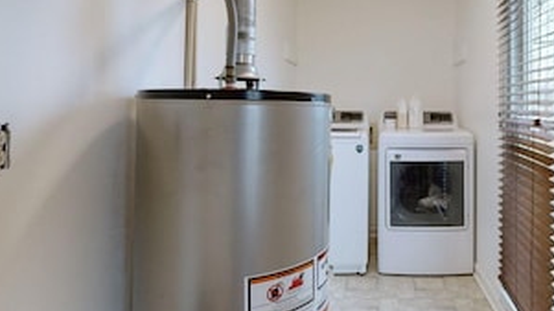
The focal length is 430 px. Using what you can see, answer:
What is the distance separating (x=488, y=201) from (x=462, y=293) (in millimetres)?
601

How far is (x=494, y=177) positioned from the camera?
92.4 inches

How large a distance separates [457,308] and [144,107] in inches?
85.2

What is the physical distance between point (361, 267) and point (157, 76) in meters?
2.11

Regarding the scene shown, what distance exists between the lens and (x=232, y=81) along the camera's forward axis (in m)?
1.29

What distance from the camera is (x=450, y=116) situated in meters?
3.43

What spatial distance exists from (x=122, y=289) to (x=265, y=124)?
0.64 meters

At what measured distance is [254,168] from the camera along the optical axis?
1.01 meters

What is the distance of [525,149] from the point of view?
181 centimetres

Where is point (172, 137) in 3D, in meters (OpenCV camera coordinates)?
(-0.22, -0.05, 1.04)

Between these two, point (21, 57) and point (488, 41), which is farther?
point (488, 41)

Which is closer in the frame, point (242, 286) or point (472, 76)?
point (242, 286)

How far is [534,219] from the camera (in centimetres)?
170

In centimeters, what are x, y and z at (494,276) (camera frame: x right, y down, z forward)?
(130, 72, 242)

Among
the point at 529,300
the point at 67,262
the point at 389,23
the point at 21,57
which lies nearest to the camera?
the point at 21,57

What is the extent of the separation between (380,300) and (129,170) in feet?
6.15

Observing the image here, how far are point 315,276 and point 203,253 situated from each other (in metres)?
0.29

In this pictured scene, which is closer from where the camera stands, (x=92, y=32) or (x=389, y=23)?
(x=92, y=32)

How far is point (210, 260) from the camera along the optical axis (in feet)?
3.36

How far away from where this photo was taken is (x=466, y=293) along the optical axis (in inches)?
103

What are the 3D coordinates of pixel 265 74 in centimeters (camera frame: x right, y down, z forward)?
(-4, -52, 271)

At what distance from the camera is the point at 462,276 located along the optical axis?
2847mm

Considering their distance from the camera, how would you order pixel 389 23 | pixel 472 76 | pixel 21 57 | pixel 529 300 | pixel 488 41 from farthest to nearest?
pixel 389 23
pixel 472 76
pixel 488 41
pixel 529 300
pixel 21 57
